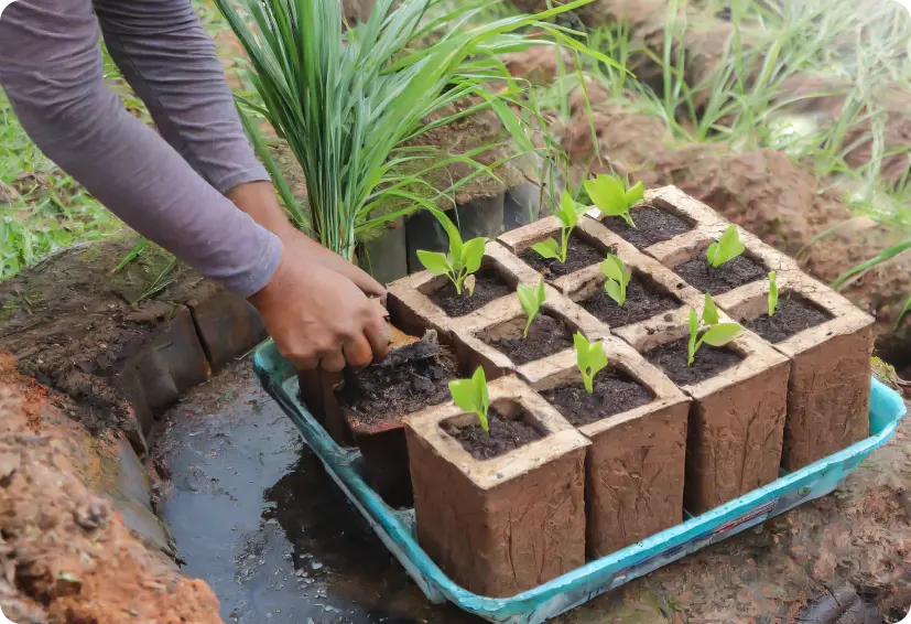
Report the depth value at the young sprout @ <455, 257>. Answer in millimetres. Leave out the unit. 1124
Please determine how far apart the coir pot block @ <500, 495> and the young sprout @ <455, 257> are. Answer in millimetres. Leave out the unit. 235
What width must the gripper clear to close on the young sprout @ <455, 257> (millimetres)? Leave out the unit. 52
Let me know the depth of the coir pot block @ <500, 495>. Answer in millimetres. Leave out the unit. 959
